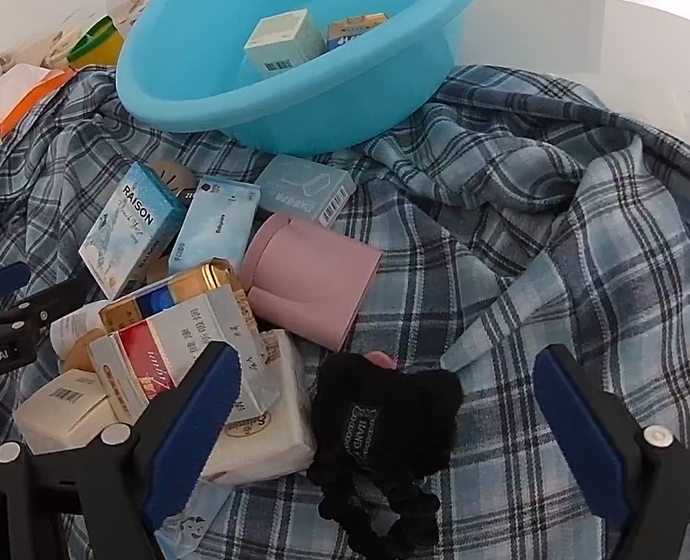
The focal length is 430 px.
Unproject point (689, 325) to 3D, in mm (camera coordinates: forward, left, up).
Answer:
(159, -169, -28)

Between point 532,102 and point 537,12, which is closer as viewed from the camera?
point 532,102

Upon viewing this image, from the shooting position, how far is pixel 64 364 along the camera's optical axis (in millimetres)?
237

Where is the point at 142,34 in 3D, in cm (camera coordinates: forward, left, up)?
(28.6, 17.8, 20.0)

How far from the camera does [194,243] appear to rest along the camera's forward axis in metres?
0.226

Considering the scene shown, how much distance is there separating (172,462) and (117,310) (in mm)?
158

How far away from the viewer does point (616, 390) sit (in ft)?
0.538

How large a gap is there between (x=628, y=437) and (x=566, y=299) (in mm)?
122

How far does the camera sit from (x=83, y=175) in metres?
0.337

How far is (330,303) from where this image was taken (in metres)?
0.223

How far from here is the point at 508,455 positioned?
177 millimetres

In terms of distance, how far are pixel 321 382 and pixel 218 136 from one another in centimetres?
27.3

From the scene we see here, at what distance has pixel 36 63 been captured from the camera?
0.531 m

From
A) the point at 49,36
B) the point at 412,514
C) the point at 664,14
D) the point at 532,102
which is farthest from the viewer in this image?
the point at 49,36

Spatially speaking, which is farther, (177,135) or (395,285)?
(177,135)

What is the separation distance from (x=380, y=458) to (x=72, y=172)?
1.147 ft

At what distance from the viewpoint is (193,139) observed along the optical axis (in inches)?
14.97

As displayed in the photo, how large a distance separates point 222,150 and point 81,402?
24.4 cm

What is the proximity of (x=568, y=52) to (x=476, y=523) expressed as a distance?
0.372 m

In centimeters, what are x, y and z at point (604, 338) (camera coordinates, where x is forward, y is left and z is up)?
(17.9, -12.5, -3.2)

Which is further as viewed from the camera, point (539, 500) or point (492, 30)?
point (492, 30)

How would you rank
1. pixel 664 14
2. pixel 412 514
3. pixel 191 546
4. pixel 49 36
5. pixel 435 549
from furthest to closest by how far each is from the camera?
pixel 49 36 > pixel 664 14 > pixel 191 546 > pixel 435 549 > pixel 412 514

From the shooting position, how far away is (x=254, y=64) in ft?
1.094
